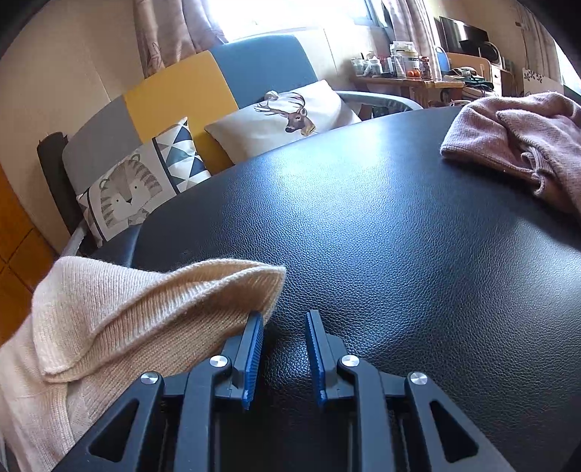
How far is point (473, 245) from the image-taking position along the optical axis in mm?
132

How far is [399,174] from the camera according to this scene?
0.224 m

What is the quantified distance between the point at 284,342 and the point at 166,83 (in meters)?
0.940

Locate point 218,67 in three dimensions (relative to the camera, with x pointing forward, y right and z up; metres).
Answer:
(0.678, -0.266, 0.655)

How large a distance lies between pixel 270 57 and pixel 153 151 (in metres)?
0.599

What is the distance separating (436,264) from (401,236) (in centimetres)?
3.7

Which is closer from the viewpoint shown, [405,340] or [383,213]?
[405,340]

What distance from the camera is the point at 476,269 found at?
11.8 centimetres

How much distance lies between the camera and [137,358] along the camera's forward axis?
9.8cm

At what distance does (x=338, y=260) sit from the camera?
161mm

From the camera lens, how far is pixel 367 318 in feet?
0.399

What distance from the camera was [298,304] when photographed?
0.469 feet

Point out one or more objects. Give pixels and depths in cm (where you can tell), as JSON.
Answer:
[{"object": "pink garment", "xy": [520, 144]}, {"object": "bare counter", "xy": [382, 226], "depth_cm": 17.4}]

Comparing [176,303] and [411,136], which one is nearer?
[176,303]

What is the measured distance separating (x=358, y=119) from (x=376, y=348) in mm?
881

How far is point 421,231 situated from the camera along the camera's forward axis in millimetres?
158

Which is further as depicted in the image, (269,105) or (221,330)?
(269,105)

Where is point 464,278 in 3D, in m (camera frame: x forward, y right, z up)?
(0.117, 0.114, -0.025)
